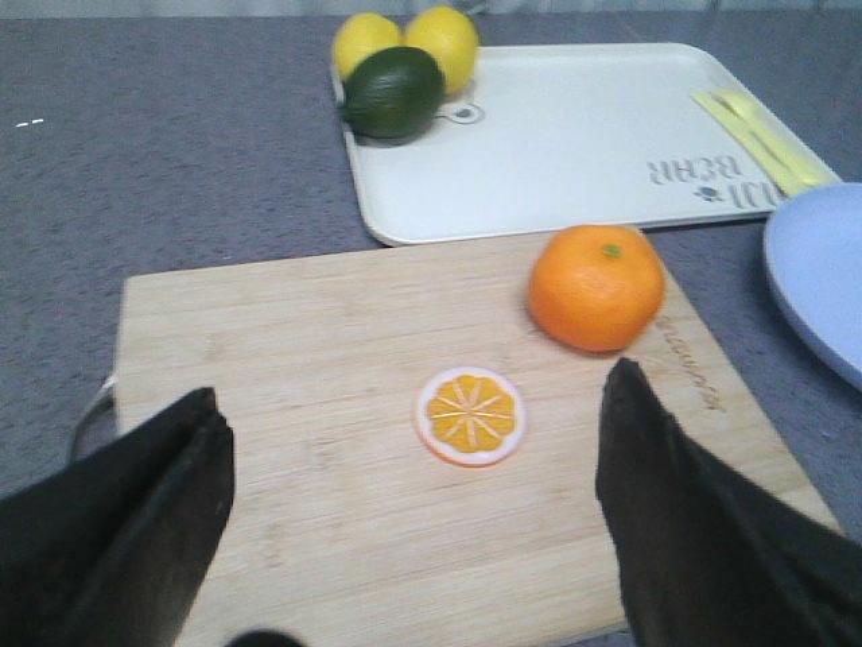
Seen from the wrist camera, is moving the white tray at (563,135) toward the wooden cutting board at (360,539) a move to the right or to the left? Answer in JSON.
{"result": "left"}
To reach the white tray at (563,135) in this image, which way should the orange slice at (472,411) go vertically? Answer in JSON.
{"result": "up"}
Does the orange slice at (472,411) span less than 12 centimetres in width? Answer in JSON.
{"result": true}
